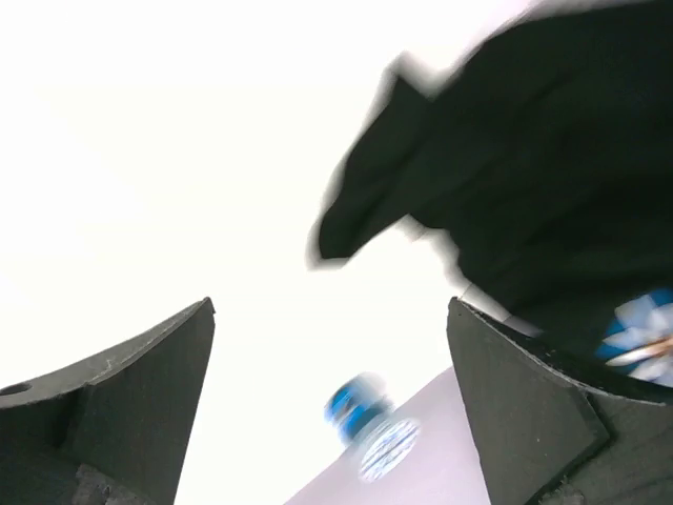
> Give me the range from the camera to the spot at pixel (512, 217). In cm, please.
39.3 centimeters
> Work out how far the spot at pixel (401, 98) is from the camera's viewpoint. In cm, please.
34.3 centimeters
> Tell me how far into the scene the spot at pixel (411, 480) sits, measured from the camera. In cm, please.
48.7 centimeters
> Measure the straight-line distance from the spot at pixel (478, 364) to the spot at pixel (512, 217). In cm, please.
31.1 centimeters
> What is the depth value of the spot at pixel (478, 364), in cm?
11.8 centimeters
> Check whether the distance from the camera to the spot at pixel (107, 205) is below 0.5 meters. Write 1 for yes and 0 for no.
1
